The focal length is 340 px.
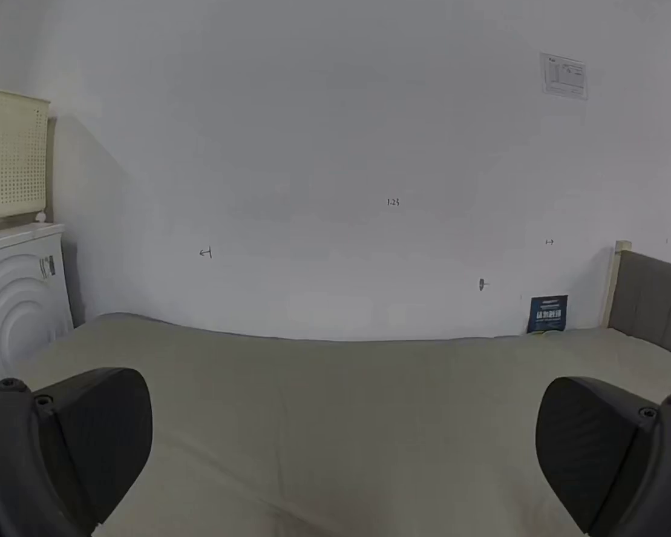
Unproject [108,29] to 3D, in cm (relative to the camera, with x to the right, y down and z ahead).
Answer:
(-95.3, -92.2, 96.4)

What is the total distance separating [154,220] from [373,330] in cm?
88.6

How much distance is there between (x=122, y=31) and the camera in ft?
3.175

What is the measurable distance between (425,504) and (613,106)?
1.487 metres

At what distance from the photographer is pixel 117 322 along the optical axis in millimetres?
1115

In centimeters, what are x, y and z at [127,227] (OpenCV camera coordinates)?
(-79.8, -13.2, 116.0)

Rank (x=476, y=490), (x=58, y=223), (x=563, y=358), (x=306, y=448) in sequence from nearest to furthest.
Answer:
(x=476, y=490) → (x=306, y=448) → (x=563, y=358) → (x=58, y=223)

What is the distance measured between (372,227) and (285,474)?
791 millimetres

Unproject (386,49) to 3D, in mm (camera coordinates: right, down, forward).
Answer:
(167, -724, 974)

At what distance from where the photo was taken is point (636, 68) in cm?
90.5

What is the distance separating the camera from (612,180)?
1042 mm

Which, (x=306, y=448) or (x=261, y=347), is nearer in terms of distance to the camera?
(x=306, y=448)

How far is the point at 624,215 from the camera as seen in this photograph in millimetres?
1072

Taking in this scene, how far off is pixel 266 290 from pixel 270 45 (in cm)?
85.3

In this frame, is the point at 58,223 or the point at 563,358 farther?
the point at 58,223

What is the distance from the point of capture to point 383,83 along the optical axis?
100.5cm

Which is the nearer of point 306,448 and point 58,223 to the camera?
point 306,448

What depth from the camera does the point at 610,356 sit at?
0.863 metres

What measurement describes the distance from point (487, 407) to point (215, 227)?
39.47 inches

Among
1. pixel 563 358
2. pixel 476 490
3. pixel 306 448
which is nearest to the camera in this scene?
pixel 476 490

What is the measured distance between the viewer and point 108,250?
3.892 ft

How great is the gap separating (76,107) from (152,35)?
449 millimetres

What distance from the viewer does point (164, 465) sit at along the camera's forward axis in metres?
0.539
